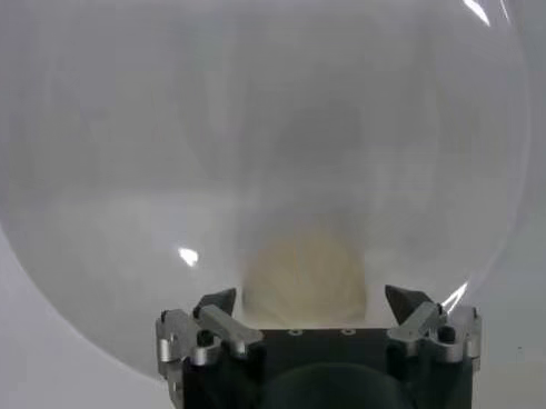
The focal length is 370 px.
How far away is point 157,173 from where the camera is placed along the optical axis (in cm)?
22.4

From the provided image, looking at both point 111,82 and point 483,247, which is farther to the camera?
point 483,247

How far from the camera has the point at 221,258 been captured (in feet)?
0.776

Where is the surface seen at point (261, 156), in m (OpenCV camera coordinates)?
(-0.006, -0.030, 0.229)

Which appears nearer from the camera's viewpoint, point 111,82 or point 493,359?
point 111,82

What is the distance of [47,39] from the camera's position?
0.197 metres

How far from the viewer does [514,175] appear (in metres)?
0.231

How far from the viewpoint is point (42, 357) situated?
0.238m

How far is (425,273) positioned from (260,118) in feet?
0.492

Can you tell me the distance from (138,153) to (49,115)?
1.90 inches

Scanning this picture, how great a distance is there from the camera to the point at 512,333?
0.892 feet

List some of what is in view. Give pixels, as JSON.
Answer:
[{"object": "bun", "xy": [305, 278]}]

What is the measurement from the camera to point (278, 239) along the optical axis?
24.2cm

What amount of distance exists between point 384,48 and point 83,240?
0.702 ft

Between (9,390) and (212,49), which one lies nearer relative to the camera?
(212,49)

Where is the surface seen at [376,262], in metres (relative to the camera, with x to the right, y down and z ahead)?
(0.070, 0.039, 0.243)

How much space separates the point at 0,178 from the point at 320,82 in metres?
0.185

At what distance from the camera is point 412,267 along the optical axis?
9.54 inches
